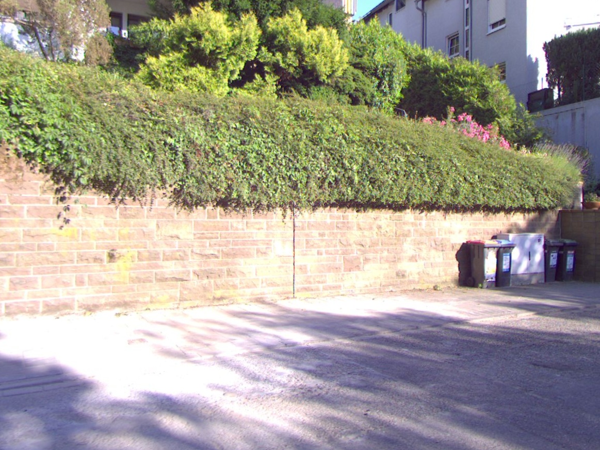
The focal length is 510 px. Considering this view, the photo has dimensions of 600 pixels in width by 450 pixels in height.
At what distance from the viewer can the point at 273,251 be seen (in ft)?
27.9

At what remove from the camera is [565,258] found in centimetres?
1168

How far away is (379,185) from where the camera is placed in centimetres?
924

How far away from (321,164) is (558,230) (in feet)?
22.7

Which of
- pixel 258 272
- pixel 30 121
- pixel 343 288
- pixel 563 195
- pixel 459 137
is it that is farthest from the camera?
pixel 563 195

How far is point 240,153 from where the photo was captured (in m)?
8.06

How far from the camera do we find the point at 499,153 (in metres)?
11.1

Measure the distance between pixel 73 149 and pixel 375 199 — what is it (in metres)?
5.29

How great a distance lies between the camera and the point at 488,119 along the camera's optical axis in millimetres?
14180

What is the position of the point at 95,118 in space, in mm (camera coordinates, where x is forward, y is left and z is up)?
(7127, 2914, 1452)

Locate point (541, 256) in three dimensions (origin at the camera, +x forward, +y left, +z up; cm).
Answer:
(1138, -536, -66)

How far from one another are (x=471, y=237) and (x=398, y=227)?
167cm

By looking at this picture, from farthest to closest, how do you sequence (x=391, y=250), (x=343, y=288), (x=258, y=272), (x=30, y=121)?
(x=391, y=250) → (x=343, y=288) → (x=258, y=272) → (x=30, y=121)

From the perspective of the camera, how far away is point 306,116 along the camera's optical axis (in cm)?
903

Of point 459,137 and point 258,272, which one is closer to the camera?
point 258,272

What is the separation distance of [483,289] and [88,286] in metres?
6.81

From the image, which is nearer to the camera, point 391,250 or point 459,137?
point 391,250

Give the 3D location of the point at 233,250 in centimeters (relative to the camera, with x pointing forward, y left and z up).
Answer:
(813, 106, -38)

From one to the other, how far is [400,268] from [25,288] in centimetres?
642

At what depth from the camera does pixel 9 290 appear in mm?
6544

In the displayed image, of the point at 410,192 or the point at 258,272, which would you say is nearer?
the point at 258,272

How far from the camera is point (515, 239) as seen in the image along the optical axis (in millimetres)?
11026

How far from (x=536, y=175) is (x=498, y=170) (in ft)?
4.07
